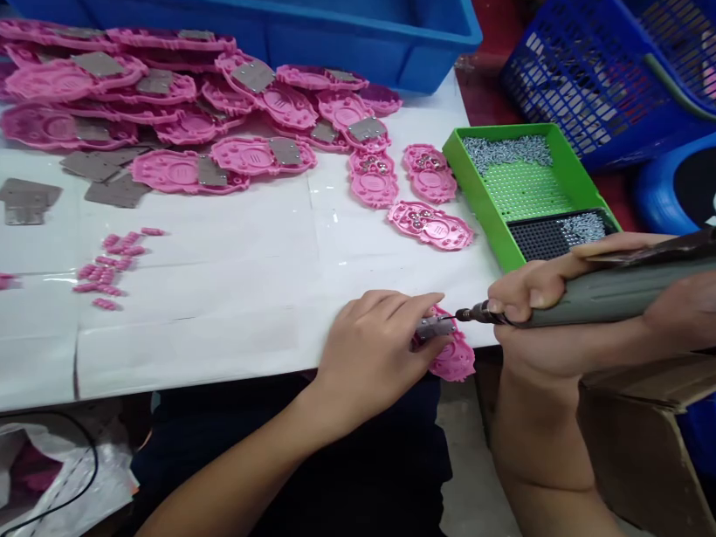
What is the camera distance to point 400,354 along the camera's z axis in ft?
0.631

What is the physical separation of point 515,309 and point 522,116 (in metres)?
0.400

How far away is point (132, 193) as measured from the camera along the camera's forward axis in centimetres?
26.0

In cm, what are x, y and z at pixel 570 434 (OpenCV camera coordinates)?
(16.8, 17.4, 20.1)

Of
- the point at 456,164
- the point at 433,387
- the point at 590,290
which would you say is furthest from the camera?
the point at 433,387

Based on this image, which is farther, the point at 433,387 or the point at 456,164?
the point at 433,387

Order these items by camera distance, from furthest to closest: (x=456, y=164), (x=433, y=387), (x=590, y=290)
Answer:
1. (x=433, y=387)
2. (x=456, y=164)
3. (x=590, y=290)

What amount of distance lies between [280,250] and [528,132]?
0.344 m

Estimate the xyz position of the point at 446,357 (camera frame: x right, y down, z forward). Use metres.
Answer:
(0.084, 0.112, 0.250)

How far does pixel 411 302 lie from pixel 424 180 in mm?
198

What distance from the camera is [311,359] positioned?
233mm

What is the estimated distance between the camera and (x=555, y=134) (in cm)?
34.6

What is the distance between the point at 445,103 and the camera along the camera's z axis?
375 mm

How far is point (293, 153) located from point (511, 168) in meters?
0.253

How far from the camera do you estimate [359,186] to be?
0.298m

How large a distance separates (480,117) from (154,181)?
393mm

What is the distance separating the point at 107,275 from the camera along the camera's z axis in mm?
229

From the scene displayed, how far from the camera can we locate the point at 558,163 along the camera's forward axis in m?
0.349

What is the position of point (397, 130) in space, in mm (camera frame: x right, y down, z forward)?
(47, -213, 345)

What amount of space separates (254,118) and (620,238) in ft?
1.113

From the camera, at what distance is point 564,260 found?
140 mm

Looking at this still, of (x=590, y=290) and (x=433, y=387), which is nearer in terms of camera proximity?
(x=590, y=290)
